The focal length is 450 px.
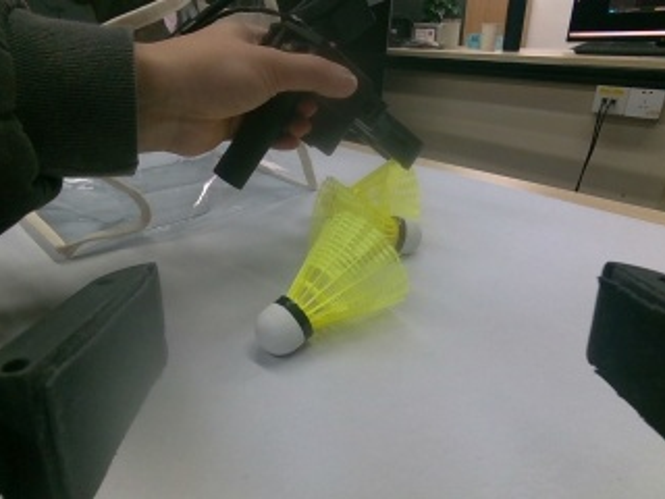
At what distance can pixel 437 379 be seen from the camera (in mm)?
218

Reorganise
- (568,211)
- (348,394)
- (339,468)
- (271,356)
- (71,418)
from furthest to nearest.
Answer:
1. (568,211)
2. (271,356)
3. (348,394)
4. (339,468)
5. (71,418)

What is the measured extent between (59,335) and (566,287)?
30.1cm

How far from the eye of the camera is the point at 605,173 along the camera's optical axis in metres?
1.441

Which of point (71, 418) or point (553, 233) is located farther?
point (553, 233)

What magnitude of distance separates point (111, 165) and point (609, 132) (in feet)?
5.082

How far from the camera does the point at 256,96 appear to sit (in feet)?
0.854

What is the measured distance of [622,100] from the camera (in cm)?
132.8

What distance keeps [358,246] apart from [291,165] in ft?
0.934

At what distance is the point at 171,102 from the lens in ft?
0.806

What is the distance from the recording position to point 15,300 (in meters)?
0.284

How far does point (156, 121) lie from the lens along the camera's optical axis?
0.251m

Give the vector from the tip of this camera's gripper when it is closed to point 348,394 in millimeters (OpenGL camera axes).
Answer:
(-2, -59, -98)

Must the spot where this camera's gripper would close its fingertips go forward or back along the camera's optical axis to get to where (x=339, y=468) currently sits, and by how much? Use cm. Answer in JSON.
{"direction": "forward", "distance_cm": 6.2}

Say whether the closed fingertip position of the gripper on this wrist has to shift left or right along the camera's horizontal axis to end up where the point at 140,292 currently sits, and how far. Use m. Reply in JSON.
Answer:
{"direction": "left", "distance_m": 0.044}

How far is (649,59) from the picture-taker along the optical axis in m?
1.256

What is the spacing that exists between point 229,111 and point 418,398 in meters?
0.185

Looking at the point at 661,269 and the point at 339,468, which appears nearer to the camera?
the point at 339,468

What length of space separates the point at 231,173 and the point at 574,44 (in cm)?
179.0

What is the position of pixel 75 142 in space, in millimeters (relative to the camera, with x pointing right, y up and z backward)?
(-124, 52, -217)

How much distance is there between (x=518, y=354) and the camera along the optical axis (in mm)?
234

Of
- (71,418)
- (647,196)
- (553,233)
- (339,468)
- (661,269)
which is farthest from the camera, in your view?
(647,196)

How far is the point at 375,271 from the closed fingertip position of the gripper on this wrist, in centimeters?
12.7

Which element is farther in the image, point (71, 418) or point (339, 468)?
point (339, 468)

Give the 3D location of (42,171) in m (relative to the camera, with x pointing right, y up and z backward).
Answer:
(-0.144, 0.039, -0.223)

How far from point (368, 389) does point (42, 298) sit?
21.7cm

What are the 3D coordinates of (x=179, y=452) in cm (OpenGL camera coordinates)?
(-6.2, -8.2, -18.2)
